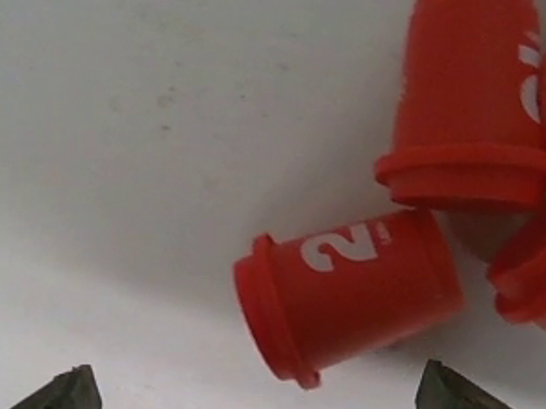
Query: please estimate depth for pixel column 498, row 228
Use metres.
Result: 0.165 metres.
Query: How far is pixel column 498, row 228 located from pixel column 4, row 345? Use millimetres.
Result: 142 millimetres.
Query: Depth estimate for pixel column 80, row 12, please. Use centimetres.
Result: 19.9 centimetres.
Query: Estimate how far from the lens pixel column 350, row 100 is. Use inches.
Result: 7.0 inches.
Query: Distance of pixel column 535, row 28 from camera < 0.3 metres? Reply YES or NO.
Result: YES.
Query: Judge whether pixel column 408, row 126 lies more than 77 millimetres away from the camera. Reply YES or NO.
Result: YES.
